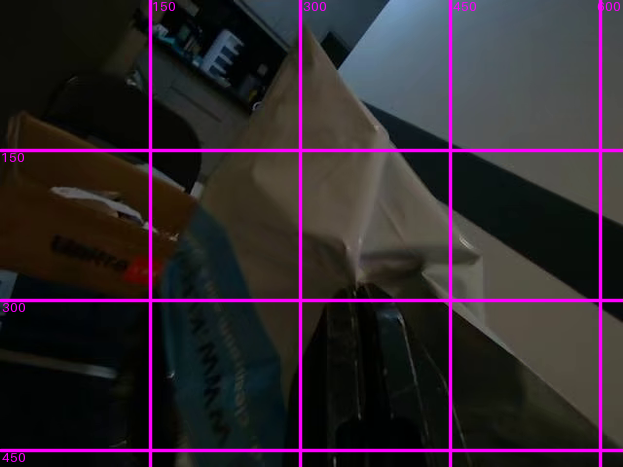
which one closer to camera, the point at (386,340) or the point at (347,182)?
the point at (386,340)

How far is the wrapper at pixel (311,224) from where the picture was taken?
112 mm

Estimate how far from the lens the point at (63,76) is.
894 mm

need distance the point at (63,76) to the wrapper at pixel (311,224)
1034 mm

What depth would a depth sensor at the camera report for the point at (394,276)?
121 mm

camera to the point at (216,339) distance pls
129 mm

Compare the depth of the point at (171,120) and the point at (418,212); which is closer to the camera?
the point at (418,212)

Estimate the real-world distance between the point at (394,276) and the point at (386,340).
45 mm

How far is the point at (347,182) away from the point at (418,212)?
26 mm

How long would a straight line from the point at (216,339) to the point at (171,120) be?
885 mm

